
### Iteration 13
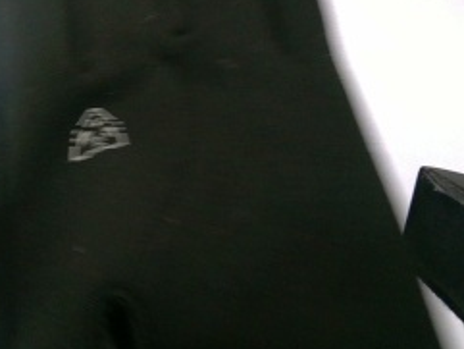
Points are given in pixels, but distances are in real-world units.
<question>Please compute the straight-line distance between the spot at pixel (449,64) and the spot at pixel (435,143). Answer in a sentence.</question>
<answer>The distance is about 33 mm.</answer>
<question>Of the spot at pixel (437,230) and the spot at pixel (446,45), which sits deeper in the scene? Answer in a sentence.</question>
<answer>The spot at pixel (446,45) lies farther out.</answer>
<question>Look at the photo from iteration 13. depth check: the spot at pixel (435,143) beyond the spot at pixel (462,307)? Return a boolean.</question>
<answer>true</answer>

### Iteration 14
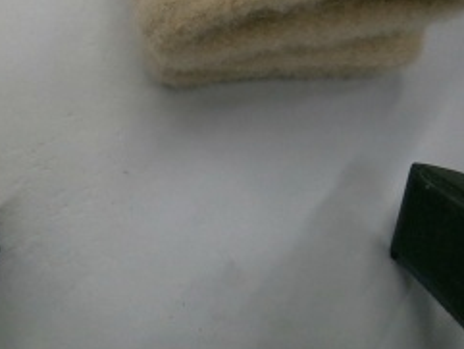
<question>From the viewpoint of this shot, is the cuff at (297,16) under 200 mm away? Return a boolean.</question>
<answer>true</answer>
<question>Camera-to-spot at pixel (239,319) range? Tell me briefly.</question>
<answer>About 91 mm from the camera.</answer>
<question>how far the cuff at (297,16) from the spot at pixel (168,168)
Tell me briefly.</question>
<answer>45 mm</answer>

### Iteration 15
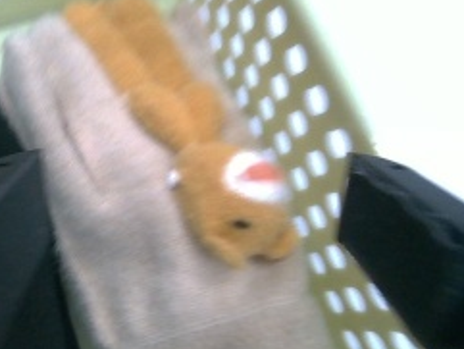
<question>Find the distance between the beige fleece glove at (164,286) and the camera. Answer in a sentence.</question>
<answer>That's 152 mm.</answer>
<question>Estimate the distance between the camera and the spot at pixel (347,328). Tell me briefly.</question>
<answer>162 mm.</answer>
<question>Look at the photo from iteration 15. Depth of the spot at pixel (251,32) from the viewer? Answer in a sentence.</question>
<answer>I'd say 168 mm.</answer>
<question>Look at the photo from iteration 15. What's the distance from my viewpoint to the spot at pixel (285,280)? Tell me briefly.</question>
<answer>169 mm, roughly.</answer>
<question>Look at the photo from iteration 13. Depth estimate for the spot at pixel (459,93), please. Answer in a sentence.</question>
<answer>It's about 158 mm away.</answer>
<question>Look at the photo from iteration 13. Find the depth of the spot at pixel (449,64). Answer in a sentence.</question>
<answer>I'd estimate 162 mm.</answer>
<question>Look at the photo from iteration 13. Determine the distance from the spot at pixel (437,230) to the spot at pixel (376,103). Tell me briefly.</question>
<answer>Approximately 84 mm.</answer>
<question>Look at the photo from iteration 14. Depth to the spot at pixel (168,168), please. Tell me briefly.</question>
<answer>Roughly 104 mm.</answer>
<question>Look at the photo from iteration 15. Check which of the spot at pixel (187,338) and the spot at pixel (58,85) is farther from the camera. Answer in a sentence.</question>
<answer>I think the spot at pixel (58,85).</answer>
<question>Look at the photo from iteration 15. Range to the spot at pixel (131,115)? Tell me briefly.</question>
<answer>About 170 mm.</answer>
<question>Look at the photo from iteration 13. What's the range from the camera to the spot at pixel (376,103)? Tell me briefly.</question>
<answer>151 mm from the camera.</answer>
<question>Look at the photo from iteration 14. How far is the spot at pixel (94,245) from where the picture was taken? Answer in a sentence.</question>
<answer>Its depth is about 93 mm.</answer>
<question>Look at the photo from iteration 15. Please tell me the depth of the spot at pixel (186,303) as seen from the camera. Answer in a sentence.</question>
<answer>The spot at pixel (186,303) sits about 150 mm away.</answer>
